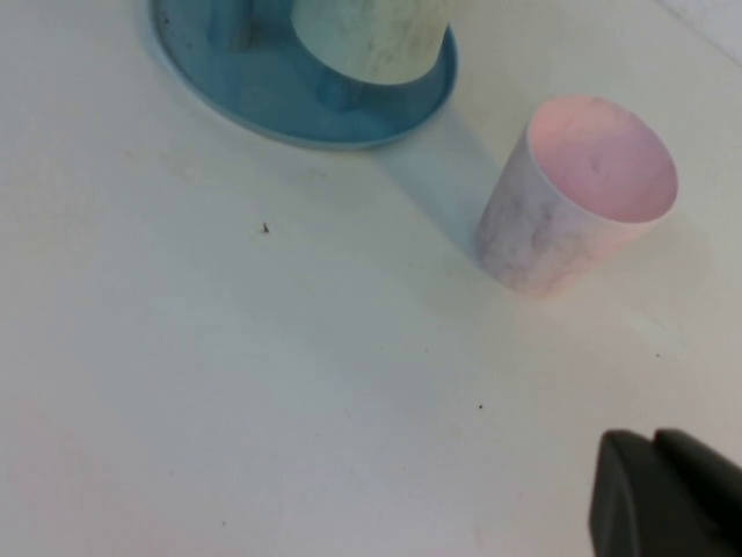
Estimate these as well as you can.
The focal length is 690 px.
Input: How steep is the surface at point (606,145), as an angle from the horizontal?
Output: approx. 80°
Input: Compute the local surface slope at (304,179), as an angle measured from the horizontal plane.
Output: approx. 0°
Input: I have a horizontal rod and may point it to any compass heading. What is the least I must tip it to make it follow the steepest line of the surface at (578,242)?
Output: approx. 81°
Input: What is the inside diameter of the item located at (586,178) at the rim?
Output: approx. 7 centimetres
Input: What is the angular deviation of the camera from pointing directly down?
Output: approx. 36°
